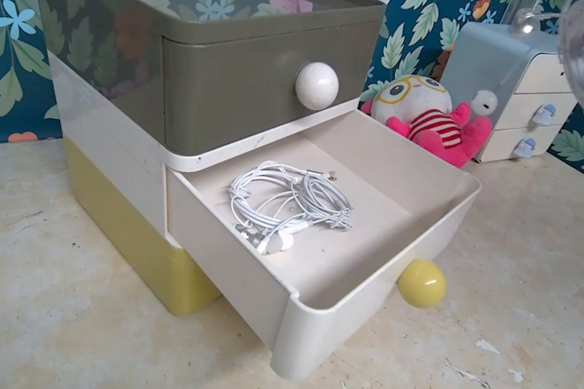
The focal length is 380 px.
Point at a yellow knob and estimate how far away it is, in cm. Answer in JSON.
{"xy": [423, 286], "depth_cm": 22.6}
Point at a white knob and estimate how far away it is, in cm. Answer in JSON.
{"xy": [317, 80], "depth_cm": 24.2}
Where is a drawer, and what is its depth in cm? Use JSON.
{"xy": [521, 106], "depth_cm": 55.2}
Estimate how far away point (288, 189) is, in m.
0.299
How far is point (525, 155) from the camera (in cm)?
63.5
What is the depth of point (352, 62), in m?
0.286
